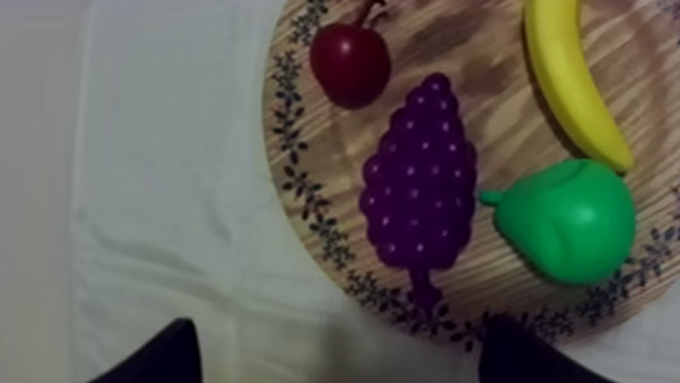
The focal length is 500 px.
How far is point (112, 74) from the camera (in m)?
0.427
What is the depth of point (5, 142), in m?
0.390
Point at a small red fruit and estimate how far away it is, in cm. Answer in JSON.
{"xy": [351, 61], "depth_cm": 29.0}
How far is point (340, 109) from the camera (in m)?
0.339
